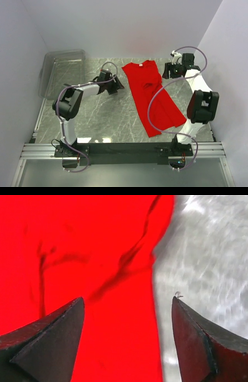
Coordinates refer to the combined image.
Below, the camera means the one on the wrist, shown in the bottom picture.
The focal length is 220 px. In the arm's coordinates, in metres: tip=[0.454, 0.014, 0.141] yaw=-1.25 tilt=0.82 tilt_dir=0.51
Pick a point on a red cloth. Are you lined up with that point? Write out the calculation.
Red cloth: pixel (69, 227)
Where the gripper would land if lowered vertically: (150, 283)
Offset right in the picture ≈ -0.103 m
Offset up in the picture ≈ 0.071 m
Picture right, in the arm's axes = (cos(yaw), sin(yaw)) = (cos(-1.25), sin(-1.25)) = (0.315, -0.949)
Picture up, in the arm's axes = (-sin(yaw), cos(yaw)) = (0.949, 0.315)
Move = offset right × picture right + offset up × picture up = -0.103 × (0.315, -0.949) + 0.071 × (0.949, 0.315) = (0.035, 0.120) m
Target = tip + move = (0.454, 0.014) + (0.035, 0.120) = (0.489, 0.134) m
Length of the move = √(0.035² + 0.120²) = 0.125 m
Lined up (within 0.02 m)? 0.125 ≥ 0.02, so no
